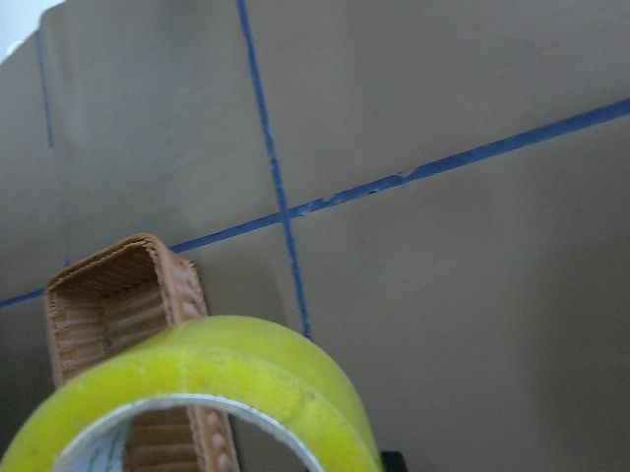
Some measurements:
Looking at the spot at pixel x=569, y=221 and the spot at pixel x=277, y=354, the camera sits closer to the spot at pixel x=277, y=354.
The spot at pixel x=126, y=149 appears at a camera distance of 59 centimetres.
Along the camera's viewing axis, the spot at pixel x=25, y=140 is 74 centimetres out.
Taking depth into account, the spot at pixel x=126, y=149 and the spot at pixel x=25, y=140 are 28 centimetres apart.
